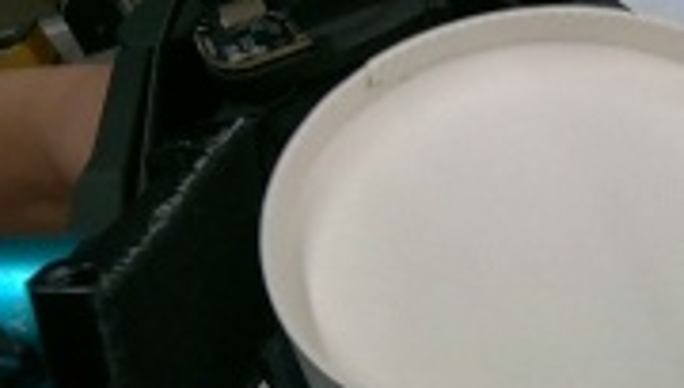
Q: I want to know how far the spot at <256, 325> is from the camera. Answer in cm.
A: 9.6
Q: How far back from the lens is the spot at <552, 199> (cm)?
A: 7.9
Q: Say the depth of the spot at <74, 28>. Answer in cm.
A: 221.0
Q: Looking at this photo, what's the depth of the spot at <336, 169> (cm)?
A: 8.7
